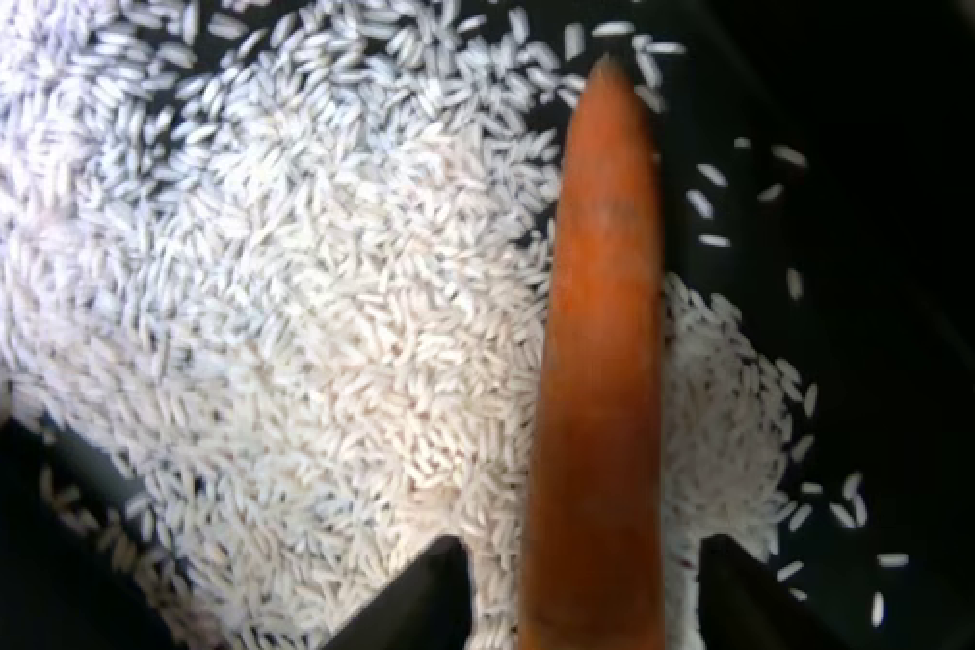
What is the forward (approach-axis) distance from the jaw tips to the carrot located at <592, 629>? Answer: Roughly 0.2 in
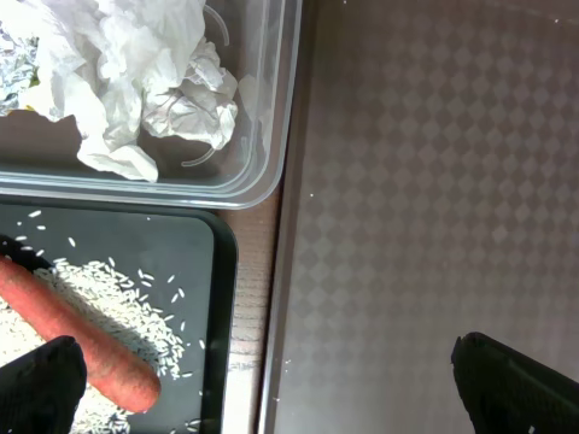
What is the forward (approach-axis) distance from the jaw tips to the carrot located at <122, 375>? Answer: Roughly 3.6 in
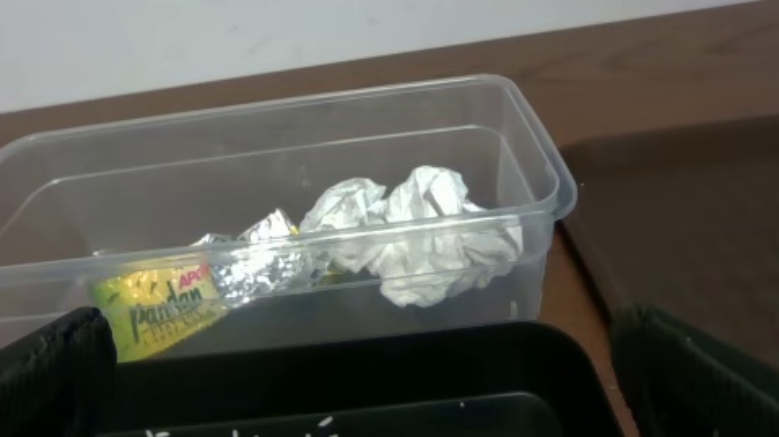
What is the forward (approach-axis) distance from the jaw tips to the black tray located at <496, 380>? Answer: Roughly 4.1 in
